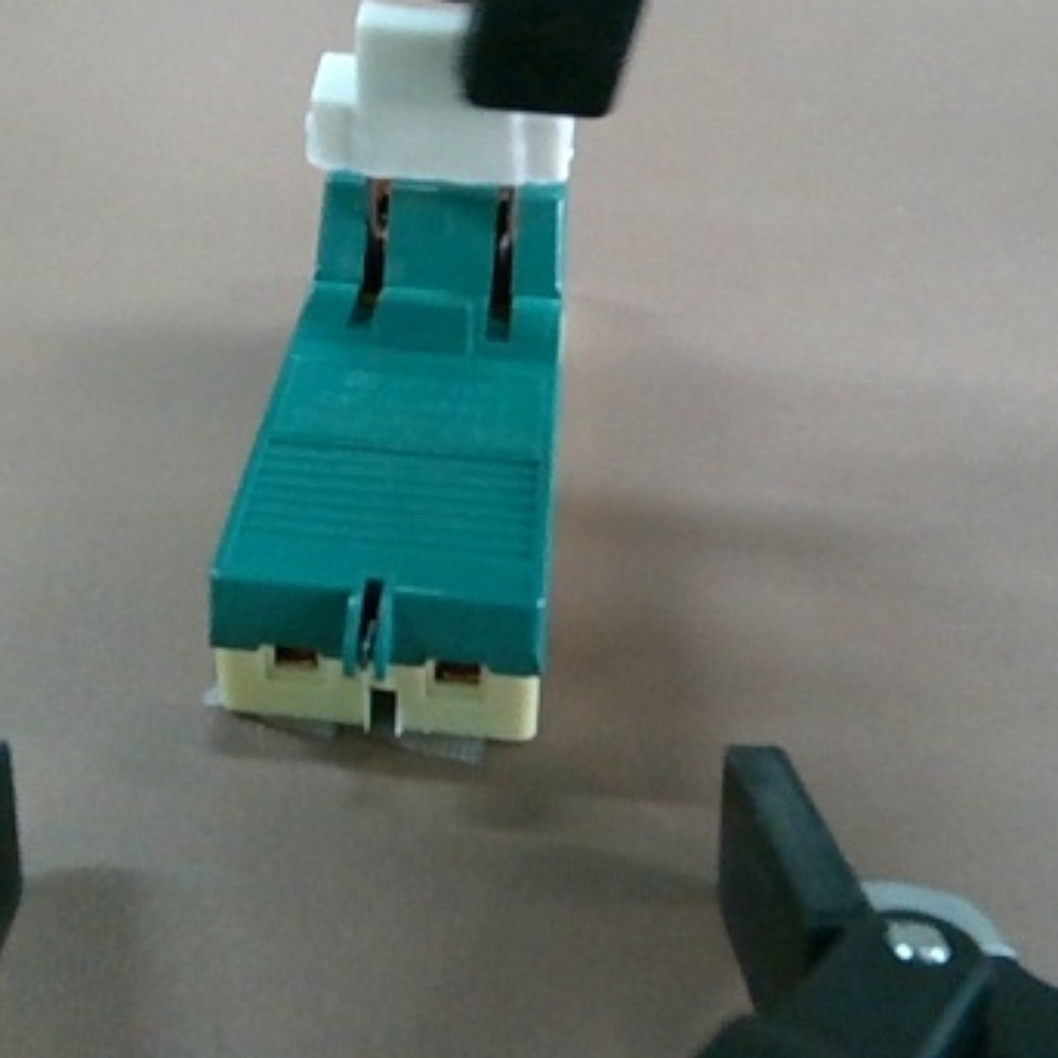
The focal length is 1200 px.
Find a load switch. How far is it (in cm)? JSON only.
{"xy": [402, 491], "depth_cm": 16.4}
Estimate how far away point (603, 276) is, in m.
0.27
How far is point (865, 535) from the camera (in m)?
0.20
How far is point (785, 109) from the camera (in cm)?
34.3
